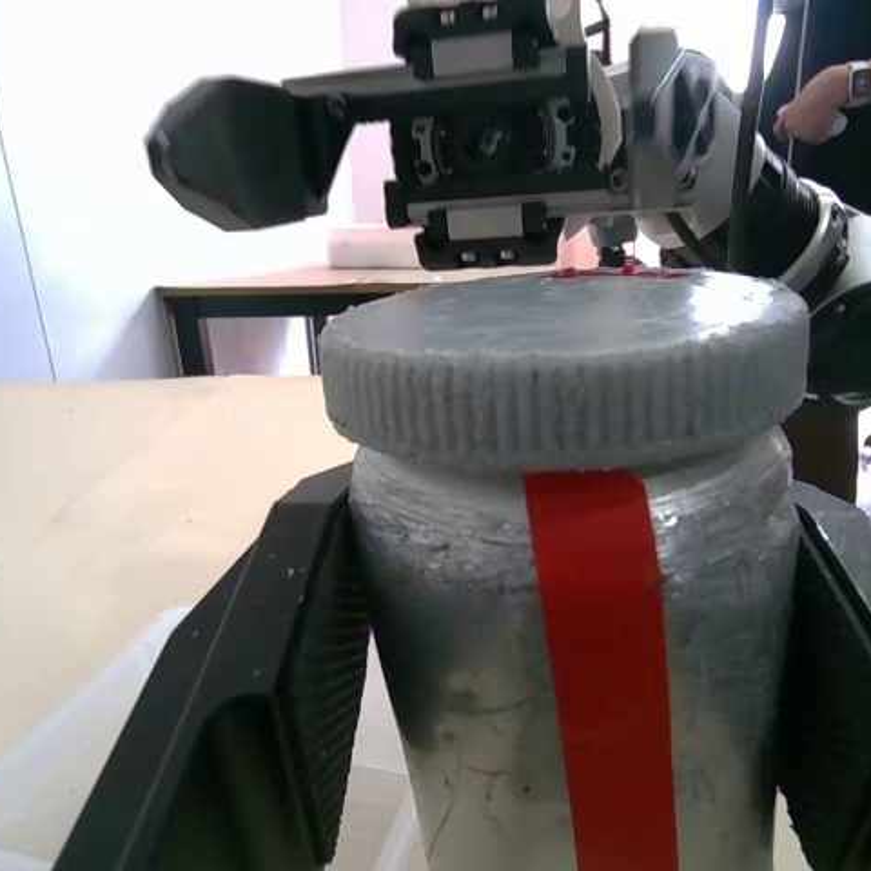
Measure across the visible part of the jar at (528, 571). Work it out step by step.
True size ≈ 4.4 cm
Endpoints: (363, 571), (792, 571)
Apparent size = 792 − 363 = 429 px
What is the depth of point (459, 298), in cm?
8.3
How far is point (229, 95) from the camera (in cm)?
13.9
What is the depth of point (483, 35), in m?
0.155
